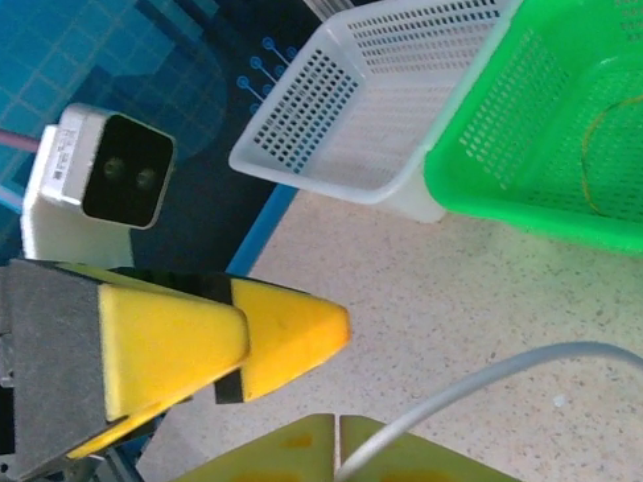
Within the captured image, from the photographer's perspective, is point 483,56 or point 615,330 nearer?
point 615,330

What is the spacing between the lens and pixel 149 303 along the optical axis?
134mm

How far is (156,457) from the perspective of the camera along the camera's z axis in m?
0.637

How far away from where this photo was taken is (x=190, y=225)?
0.744m

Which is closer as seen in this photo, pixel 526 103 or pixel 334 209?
pixel 526 103

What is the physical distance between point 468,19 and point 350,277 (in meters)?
0.306

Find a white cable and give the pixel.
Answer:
(576, 349)

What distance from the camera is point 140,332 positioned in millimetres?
132

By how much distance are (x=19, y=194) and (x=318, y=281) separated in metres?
0.368

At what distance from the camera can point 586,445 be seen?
328 millimetres

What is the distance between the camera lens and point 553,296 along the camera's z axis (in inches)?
15.72

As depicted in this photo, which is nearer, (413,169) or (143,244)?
(413,169)

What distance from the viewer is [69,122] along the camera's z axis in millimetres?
197

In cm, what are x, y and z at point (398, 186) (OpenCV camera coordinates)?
(6.4, -4.5, 43.1)

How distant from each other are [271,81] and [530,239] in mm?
494

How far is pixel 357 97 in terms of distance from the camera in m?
0.753

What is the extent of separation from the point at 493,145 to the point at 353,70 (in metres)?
0.353

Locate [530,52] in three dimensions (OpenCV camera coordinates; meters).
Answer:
(0.187, -0.169, 0.460)
